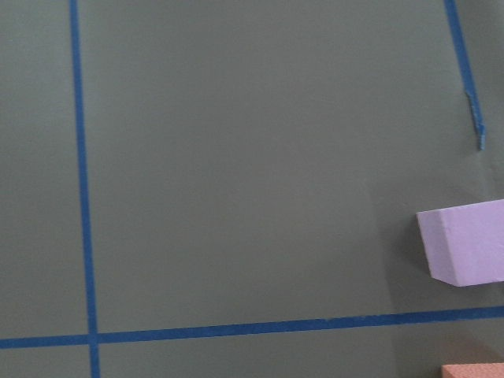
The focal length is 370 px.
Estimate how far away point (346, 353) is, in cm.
33.7
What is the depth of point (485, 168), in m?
0.340
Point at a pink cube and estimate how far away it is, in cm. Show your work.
Location: (465, 240)
Opposite edges: (459, 206), (471, 285)
Span in pixels = √((471 - 459)² + (285 - 206)²) = 80 px
Physical span ≈ 6.0 cm
Distance = focal length × physical span / span in pixels = 370 × 6.0 / 80 = 27.8 cm
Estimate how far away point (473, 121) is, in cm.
34.7
